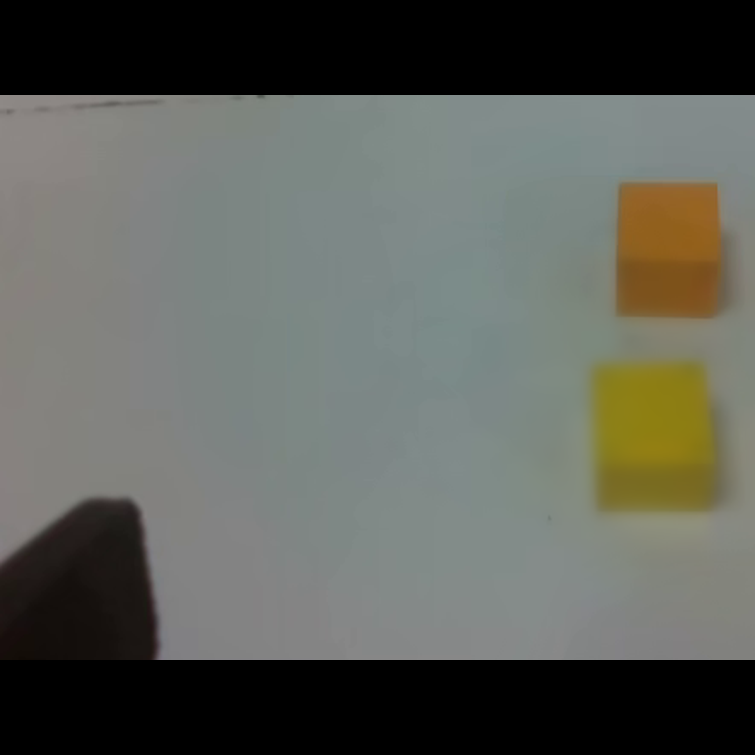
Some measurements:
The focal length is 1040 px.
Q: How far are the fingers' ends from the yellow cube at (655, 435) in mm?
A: I estimate 249 millimetres.
